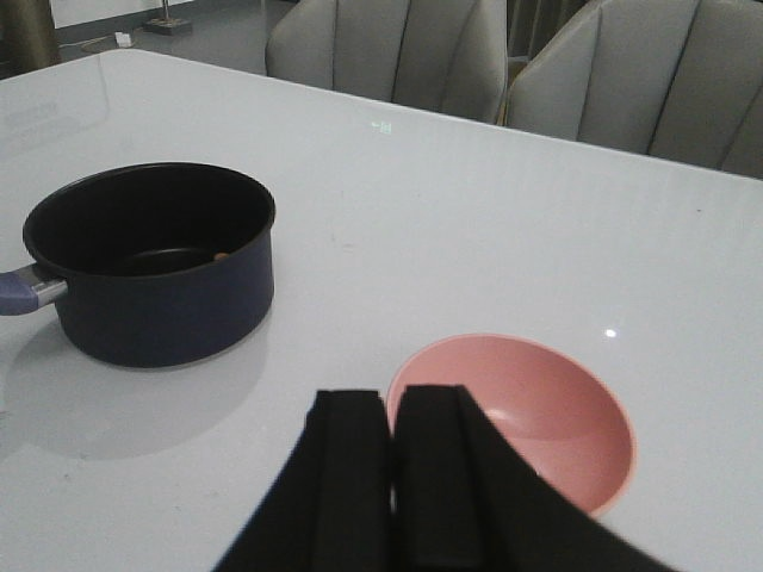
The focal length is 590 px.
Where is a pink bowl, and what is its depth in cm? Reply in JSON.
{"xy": [525, 417], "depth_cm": 37.6}
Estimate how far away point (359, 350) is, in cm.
44.6
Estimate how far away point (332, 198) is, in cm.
65.0
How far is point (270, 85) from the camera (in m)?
0.95
